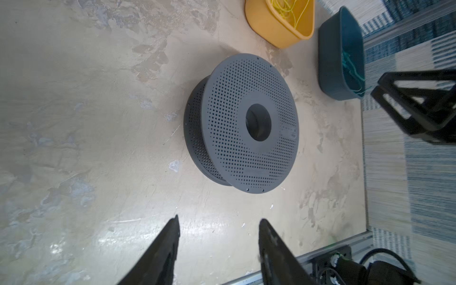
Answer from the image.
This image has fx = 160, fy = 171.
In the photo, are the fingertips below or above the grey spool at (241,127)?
below
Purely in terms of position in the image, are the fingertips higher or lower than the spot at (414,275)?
higher
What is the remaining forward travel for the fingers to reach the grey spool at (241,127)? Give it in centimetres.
14.7
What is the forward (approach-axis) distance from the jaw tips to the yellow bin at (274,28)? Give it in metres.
0.320
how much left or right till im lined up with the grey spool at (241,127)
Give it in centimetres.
3.4 right
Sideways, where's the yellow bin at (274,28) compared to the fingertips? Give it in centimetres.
11.8 right
